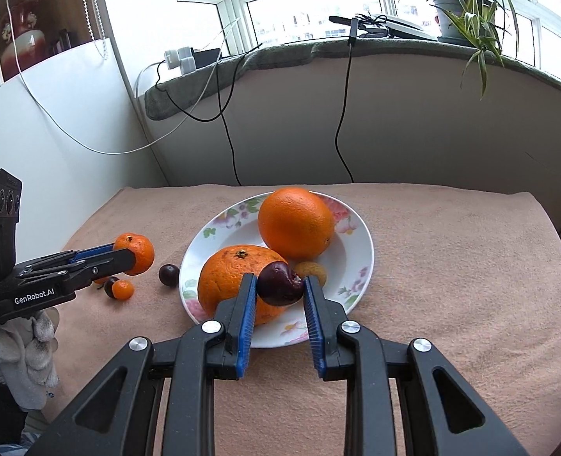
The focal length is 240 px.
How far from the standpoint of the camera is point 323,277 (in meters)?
0.20

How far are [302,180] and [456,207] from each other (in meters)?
0.32

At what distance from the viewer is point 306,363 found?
0.16 metres

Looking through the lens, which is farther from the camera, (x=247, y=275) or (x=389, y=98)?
(x=389, y=98)

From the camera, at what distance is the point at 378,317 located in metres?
0.17

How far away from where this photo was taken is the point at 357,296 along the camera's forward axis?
0.16 meters

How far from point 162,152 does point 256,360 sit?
58.9cm

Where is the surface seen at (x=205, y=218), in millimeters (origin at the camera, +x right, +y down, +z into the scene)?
(-105, -13, 326)

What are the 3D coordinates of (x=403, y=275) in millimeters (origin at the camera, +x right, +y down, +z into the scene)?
(113, 44, 197)

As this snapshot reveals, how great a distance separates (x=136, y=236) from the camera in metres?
0.19

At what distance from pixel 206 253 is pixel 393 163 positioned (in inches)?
14.32

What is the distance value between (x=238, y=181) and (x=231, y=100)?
18.8 cm

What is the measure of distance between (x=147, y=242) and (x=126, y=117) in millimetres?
490

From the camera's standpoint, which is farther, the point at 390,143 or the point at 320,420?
the point at 390,143

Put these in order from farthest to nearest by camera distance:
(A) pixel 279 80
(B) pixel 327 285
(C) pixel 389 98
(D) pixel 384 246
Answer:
(A) pixel 279 80 → (C) pixel 389 98 → (D) pixel 384 246 → (B) pixel 327 285

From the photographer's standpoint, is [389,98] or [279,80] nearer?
[389,98]

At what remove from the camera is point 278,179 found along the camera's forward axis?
50.6 cm

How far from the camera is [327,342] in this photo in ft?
0.24

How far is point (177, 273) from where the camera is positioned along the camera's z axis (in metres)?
0.25

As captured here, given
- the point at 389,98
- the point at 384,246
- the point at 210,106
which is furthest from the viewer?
the point at 210,106

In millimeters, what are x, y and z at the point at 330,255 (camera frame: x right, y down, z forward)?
(47, 26, 221)

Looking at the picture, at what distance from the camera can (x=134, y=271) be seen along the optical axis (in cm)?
18.1

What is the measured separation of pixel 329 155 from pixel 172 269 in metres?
0.34
